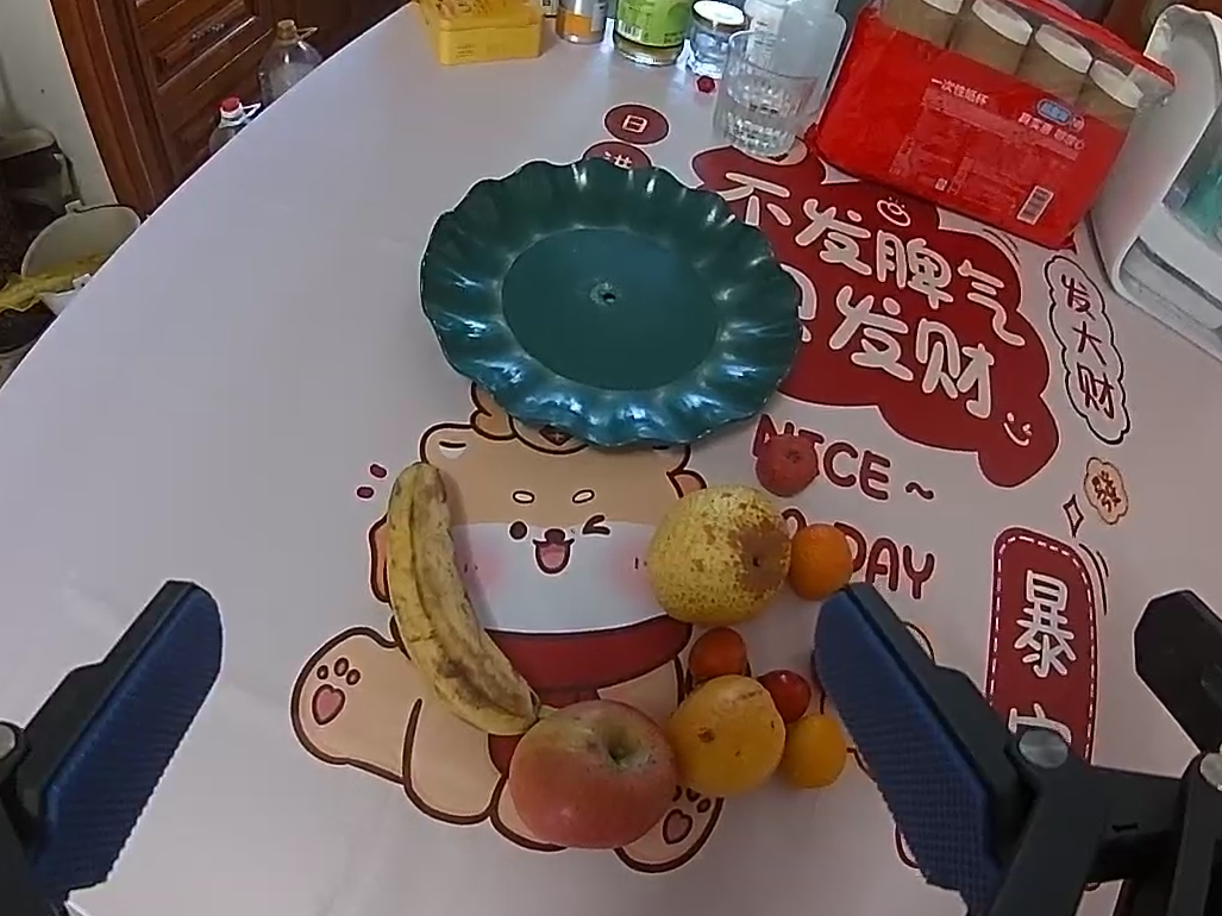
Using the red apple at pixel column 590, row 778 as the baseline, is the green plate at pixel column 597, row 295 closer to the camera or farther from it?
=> farther
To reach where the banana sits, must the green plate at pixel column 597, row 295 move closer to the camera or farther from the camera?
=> closer
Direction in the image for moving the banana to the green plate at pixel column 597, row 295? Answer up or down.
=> up
